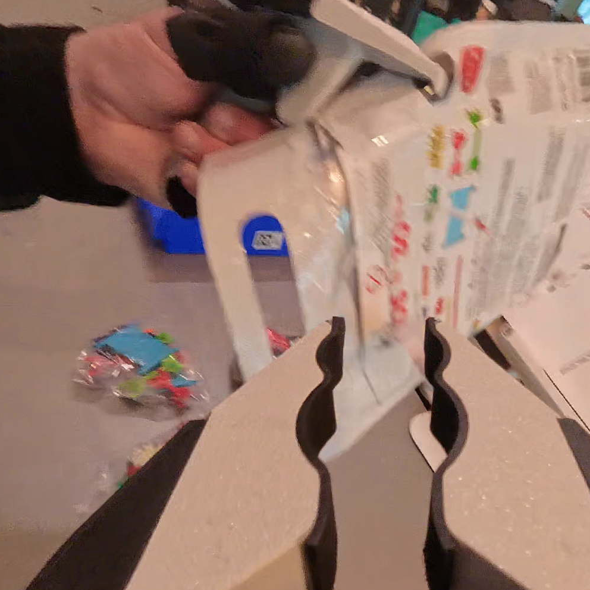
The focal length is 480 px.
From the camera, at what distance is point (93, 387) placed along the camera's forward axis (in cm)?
50.6

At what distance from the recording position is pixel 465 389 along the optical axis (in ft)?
0.312

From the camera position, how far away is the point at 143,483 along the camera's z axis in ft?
0.265

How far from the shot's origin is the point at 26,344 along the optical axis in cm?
52.7

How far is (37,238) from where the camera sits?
25.46 inches

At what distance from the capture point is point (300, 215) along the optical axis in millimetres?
233

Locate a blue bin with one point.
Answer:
(178,228)

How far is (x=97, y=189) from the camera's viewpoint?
0.318 m

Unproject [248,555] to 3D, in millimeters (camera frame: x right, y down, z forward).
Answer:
(-6, 37, 65)

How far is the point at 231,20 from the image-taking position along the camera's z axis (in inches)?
10.09
